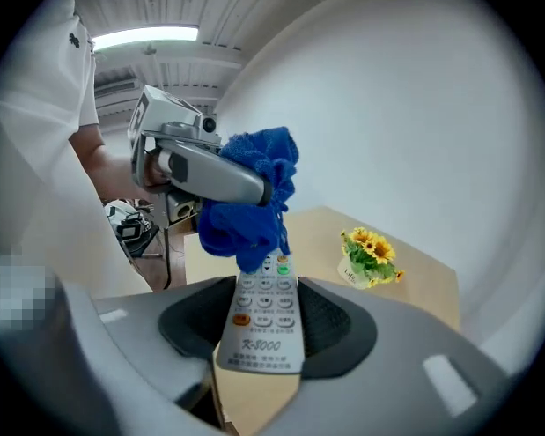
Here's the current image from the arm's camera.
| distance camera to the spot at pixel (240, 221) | 0.08 meters |
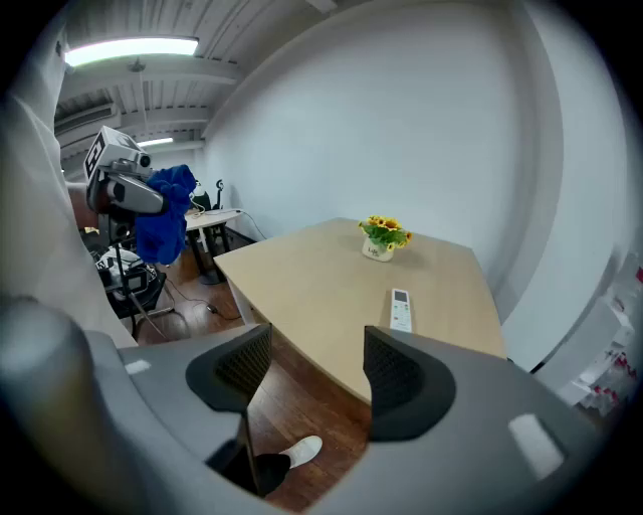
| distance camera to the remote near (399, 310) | 0.32 meters |
